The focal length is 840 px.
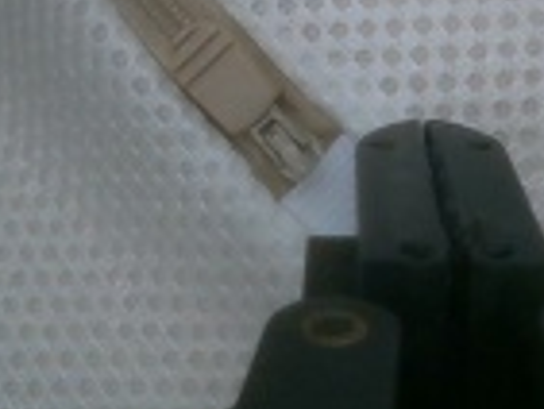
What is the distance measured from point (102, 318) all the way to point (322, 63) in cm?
4.7

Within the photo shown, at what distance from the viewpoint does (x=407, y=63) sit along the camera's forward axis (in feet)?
0.382

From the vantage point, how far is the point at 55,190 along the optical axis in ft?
0.430

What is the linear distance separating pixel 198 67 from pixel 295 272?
0.037 m

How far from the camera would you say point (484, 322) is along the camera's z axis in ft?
0.239

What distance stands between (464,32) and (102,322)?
2.49 inches

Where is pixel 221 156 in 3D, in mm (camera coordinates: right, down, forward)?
(-7, -7, 123)

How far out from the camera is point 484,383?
0.242 ft

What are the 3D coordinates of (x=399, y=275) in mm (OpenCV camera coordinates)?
(11, 6, 74)

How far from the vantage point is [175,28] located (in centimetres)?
12.6

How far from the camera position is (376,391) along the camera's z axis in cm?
6.1

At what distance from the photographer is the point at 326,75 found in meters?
0.122

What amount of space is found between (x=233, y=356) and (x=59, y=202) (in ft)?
0.135

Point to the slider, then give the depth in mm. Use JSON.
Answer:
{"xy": [275, 129], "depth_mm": 123}

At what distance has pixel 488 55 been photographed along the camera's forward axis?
0.377 ft
